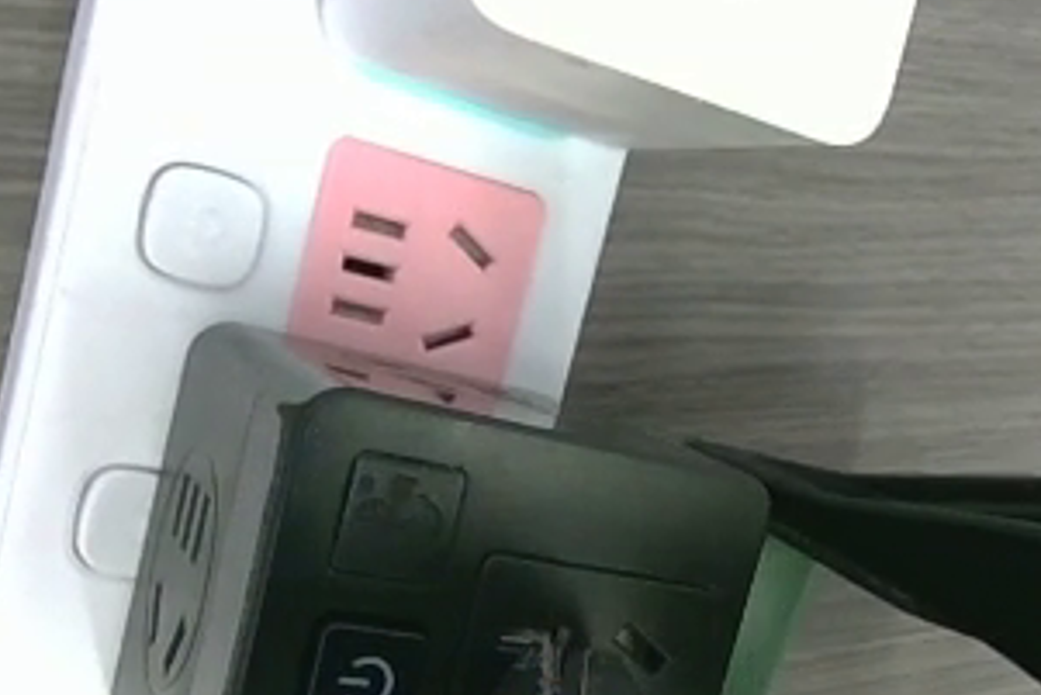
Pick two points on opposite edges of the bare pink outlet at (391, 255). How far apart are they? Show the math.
Physical span ≈ 3.3 cm
Edges: (310, 234), (527, 292)
Apparent span = √((527 - 310)² + (292 - 234)²) = 225 px
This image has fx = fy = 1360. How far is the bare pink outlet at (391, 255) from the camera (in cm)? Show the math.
Depth = focal length · physical span / apparent span = 1360 · 3.3 / 225 = 19.9 cm
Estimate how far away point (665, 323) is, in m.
0.247
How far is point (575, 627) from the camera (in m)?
0.151
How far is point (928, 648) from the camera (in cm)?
29.4
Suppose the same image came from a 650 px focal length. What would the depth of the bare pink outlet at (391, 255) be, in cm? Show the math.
Depth = focal length · physical span / apparent span = 650 · 3.3 / 225 = 9.5 cm
